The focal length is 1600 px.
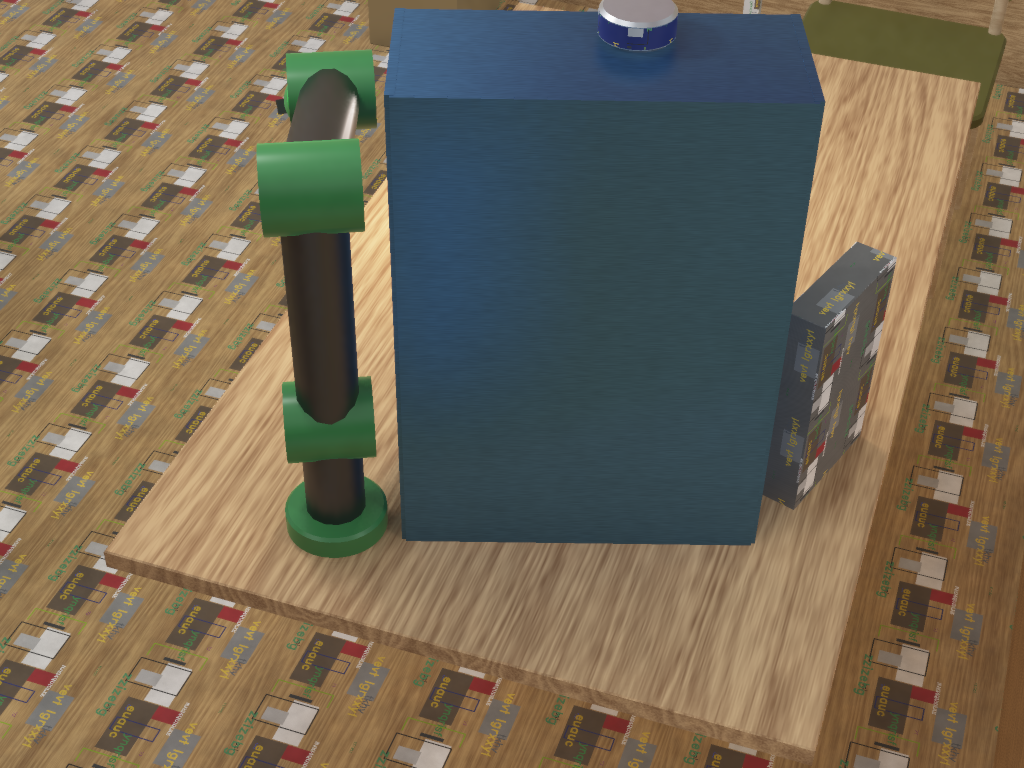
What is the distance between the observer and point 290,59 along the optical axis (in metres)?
1.98

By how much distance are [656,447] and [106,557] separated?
0.70 meters

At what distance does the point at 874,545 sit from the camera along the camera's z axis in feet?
9.74

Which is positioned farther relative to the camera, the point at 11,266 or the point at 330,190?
the point at 11,266

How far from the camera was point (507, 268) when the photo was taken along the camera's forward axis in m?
1.76

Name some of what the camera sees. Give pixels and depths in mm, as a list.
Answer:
- can (637,24): 1683 mm

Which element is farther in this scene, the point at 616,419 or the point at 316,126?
the point at 616,419

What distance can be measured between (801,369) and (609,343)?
273 millimetres

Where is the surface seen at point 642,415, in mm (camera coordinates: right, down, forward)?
(155, 37, 1901)

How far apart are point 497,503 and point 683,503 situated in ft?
0.76

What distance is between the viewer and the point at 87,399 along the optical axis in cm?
325.1

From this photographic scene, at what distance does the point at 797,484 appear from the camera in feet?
6.76

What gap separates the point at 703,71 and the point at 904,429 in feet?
5.58

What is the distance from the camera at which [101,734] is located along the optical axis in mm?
2613

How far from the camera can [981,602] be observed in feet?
9.39

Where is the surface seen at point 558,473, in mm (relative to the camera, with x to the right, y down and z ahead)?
(57, 109, 1962)

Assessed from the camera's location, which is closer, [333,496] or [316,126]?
[316,126]

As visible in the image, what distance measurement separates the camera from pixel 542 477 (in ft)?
6.45
